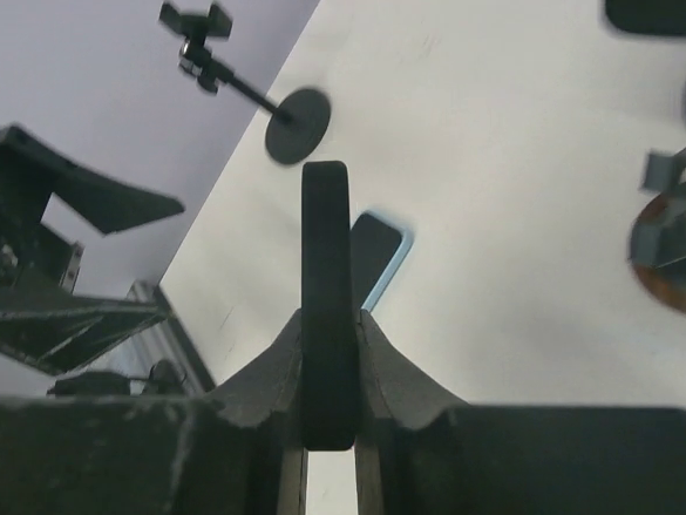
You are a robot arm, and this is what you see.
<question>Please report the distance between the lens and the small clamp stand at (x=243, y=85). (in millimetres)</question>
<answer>546</answer>
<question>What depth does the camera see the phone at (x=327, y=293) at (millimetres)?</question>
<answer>106</answer>
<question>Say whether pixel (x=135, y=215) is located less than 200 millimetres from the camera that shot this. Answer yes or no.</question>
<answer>No</answer>
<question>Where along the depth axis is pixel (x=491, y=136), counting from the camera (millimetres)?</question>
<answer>413</answer>
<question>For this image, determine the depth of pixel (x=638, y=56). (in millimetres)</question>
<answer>350</answer>
